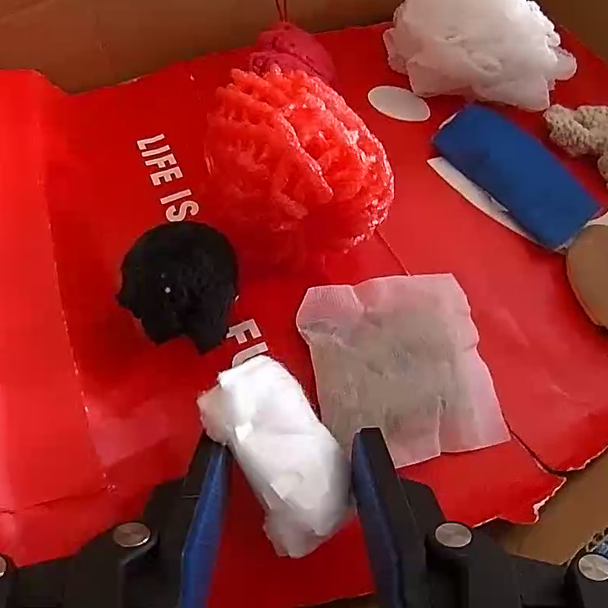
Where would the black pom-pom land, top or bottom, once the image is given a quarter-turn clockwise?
top
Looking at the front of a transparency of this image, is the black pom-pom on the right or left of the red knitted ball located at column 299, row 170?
left
